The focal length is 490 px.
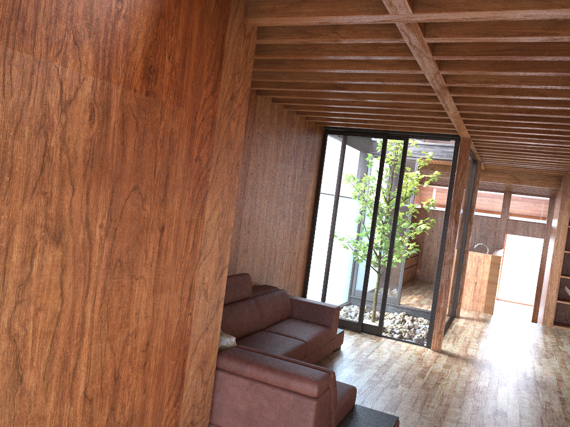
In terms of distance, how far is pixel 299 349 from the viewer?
3844 millimetres

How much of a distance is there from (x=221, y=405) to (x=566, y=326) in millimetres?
6669

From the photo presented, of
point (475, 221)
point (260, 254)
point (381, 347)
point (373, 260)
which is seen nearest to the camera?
point (260, 254)

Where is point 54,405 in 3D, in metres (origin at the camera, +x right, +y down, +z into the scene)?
(-0.81, 0.64, 1.66)

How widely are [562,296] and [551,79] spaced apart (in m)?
5.88

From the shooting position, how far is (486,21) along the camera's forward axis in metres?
2.27

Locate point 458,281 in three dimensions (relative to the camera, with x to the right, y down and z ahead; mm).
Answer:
(2399, 937, 7140)

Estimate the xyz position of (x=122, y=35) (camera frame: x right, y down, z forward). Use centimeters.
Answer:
(-59, -63, 172)

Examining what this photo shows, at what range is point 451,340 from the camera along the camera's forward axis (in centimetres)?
583

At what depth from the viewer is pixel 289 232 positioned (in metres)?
5.33

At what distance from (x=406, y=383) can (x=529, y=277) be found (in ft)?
29.4

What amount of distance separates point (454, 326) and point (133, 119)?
19.0 feet

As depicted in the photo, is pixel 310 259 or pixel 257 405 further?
pixel 310 259

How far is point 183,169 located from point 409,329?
520 centimetres

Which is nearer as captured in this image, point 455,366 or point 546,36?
point 546,36

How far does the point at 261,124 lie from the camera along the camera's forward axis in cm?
446

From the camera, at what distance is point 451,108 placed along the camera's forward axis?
3.84m

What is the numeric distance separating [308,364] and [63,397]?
1348 mm

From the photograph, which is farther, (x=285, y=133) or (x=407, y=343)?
(x=407, y=343)

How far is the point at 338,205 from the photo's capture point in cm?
578

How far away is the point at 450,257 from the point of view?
524cm

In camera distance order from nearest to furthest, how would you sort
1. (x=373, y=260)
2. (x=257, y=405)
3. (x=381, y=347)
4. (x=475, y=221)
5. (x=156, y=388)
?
(x=156, y=388)
(x=257, y=405)
(x=381, y=347)
(x=373, y=260)
(x=475, y=221)

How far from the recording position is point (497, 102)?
11.6ft
